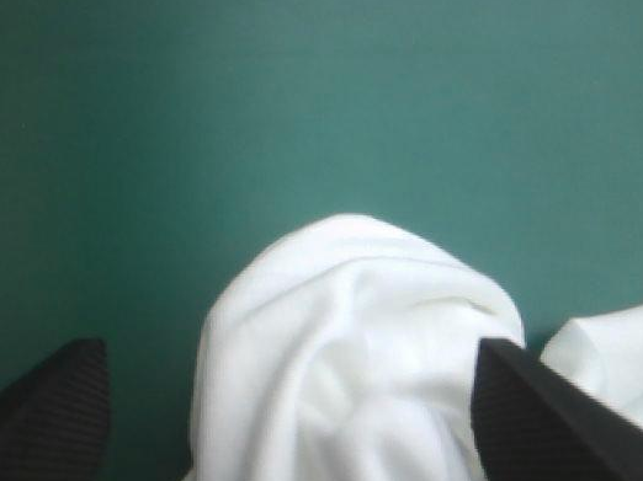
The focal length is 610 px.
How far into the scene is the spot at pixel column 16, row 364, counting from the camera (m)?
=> around 0.189 metres
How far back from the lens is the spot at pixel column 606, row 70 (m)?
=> around 0.271 metres
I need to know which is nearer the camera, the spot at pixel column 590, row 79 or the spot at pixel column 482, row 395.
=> the spot at pixel column 482, row 395
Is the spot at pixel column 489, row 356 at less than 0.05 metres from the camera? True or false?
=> false
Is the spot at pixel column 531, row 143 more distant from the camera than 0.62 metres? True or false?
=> false
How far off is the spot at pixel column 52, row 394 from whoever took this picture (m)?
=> around 0.093 metres
